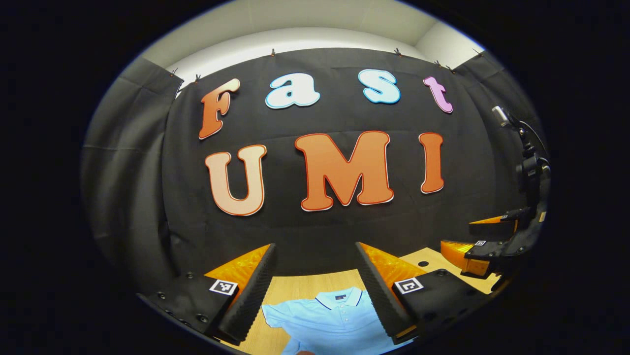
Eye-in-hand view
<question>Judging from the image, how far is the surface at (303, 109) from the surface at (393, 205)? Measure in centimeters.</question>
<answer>About 57.6 centimeters</answer>
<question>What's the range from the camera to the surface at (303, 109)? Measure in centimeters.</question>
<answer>About 57.9 centimeters</answer>
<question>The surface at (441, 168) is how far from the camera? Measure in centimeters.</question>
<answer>About 57.4 centimeters</answer>
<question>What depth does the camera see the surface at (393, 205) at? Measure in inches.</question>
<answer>About 22.8 inches</answer>
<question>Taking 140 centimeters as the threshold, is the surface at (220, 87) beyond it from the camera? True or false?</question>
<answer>False</answer>
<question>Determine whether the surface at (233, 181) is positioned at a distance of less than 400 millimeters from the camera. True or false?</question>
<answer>False</answer>
